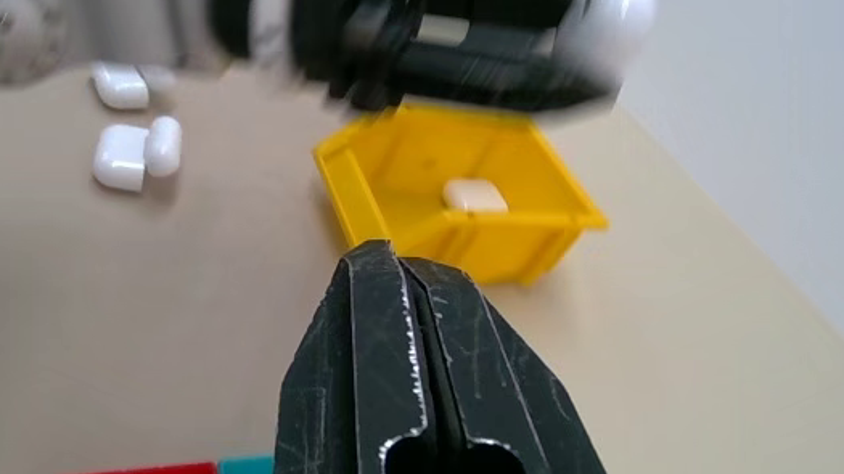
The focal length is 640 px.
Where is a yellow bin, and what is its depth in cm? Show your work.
Position in the image: (388, 166)
Edge pixels: (323, 179), (598, 211)
Apparent size = √((598 − 323)² + (211 − 179)²) = 277 px
True size ≈ 19.3 cm
Depth = focal length × true size ÷ apparent size = 640 × 19.3 ÷ 277 = 44.6 cm
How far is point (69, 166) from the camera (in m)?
0.40
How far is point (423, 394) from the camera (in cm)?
6.1
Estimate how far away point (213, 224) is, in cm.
40.6
